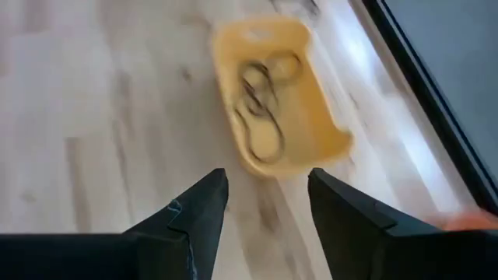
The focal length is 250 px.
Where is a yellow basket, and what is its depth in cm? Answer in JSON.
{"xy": [251, 39], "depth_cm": 26.5}
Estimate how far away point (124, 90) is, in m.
0.263
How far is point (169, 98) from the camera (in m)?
0.268
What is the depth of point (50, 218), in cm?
21.4
